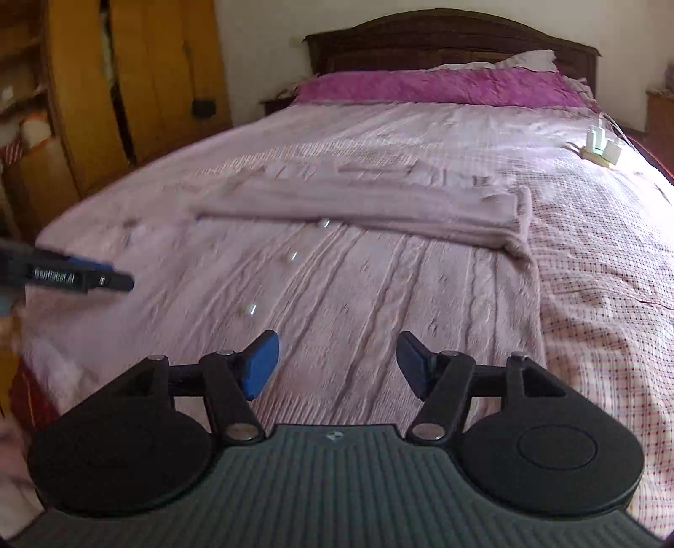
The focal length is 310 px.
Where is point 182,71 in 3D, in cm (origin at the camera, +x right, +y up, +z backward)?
(-126.9, 158.3, -199.2)

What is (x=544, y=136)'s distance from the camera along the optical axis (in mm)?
764

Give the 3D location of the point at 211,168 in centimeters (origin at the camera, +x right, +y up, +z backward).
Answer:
(-28.3, 21.6, -64.6)

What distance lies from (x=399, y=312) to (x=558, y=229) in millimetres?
248

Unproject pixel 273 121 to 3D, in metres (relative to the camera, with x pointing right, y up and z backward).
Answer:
(-0.270, 0.603, -1.209)

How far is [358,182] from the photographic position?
423 mm

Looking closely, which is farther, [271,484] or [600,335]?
[600,335]

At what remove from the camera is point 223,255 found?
331 mm

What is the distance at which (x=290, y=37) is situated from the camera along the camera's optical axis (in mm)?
2049

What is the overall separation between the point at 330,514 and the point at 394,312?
20.8cm

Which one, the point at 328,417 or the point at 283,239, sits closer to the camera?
the point at 328,417

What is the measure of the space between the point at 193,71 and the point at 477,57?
7.257ft

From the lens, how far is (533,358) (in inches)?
6.94

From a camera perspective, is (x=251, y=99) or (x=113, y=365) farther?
(x=251, y=99)

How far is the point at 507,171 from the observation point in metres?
0.48

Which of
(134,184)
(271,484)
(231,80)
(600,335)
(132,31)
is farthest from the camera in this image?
(231,80)

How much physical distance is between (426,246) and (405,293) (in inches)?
2.76

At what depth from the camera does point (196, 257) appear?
33.2 cm

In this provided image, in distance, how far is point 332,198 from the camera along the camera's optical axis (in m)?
0.39

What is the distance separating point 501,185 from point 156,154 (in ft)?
7.82

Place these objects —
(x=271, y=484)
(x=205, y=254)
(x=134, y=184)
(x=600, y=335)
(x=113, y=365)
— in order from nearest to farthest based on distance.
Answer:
1. (x=271, y=484)
2. (x=600, y=335)
3. (x=113, y=365)
4. (x=205, y=254)
5. (x=134, y=184)

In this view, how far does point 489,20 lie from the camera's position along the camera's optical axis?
1437 millimetres

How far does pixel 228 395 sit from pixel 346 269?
22.1 centimetres
